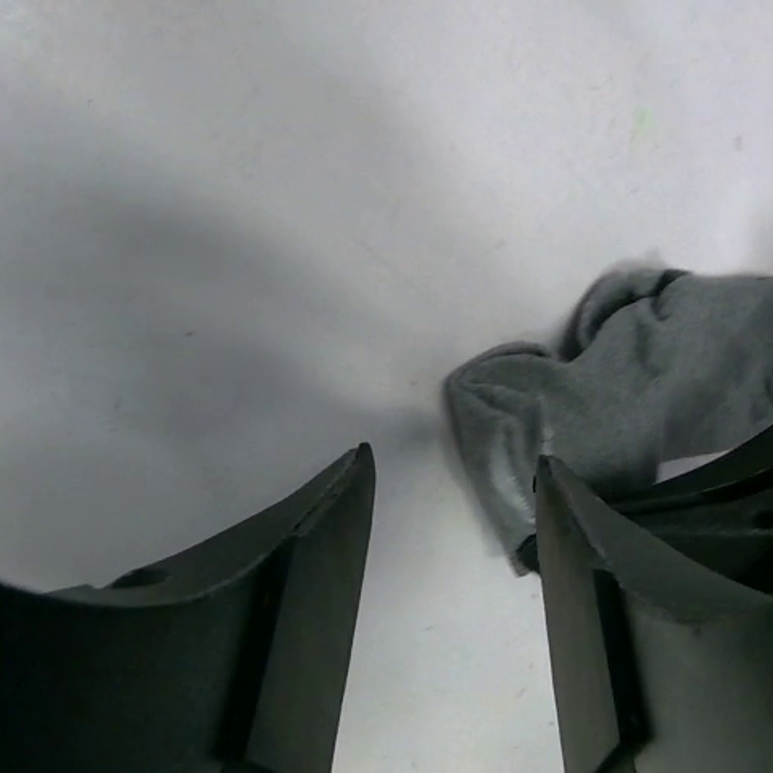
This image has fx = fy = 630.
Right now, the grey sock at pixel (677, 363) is 14.9 centimetres from the gripper tips.
